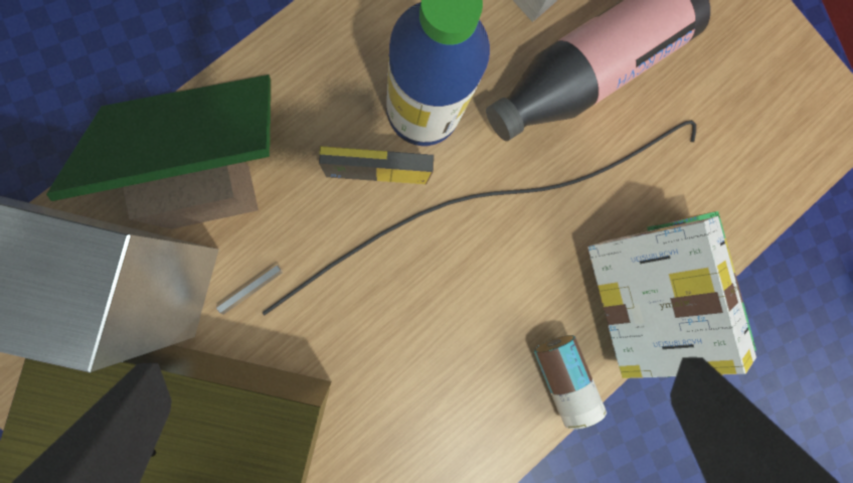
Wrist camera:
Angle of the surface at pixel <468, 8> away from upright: 90 deg
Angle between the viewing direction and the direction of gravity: 6 deg
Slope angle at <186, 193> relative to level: 0 deg
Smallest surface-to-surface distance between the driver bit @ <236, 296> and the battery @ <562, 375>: 20 cm
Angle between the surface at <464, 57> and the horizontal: 64 deg
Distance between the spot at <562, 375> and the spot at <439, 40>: 25 cm
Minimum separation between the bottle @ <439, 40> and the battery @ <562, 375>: 18 cm
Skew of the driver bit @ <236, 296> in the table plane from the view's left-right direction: 36 deg
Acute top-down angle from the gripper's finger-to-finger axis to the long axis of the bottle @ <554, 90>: 33 deg
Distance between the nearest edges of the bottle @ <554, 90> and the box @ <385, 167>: 6 cm
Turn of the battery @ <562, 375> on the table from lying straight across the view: 68 deg
